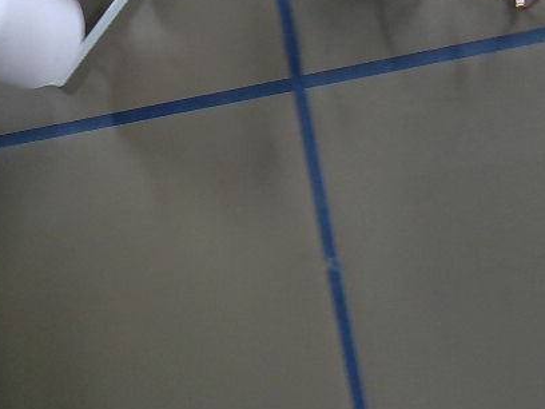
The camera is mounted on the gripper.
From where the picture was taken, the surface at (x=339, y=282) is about 459 millimeters away.
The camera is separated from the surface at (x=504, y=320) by 445 millimeters.
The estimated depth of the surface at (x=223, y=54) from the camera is 457 millimeters.
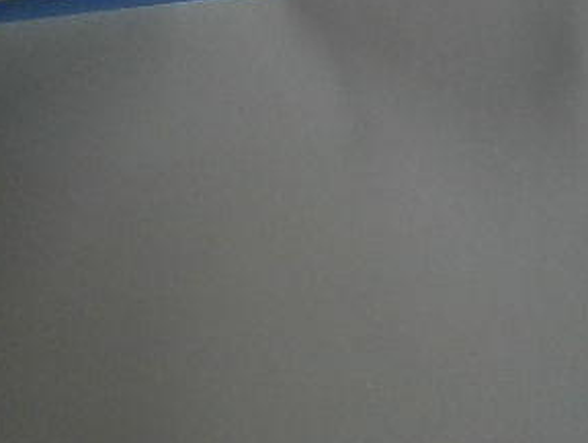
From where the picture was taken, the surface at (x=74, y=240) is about 430 millimeters away.
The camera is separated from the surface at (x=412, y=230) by 402 millimeters.
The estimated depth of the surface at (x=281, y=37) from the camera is 409 millimeters.
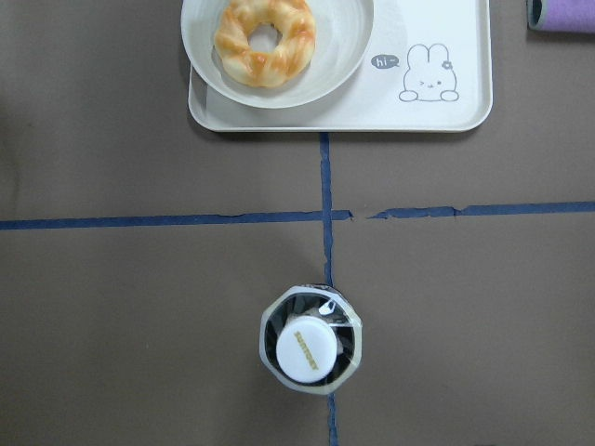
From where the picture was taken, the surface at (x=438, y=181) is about 430 millimeters away.
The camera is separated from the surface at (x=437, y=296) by 415 millimeters.
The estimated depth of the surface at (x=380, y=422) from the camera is 401 millimeters.
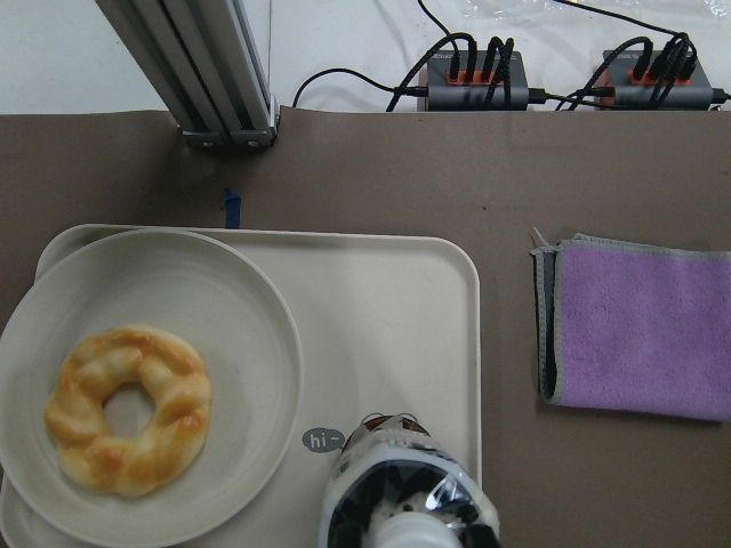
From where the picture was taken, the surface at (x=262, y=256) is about 378 millimeters away.
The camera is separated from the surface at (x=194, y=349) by 342 millimeters.
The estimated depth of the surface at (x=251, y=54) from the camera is 306 millimeters.
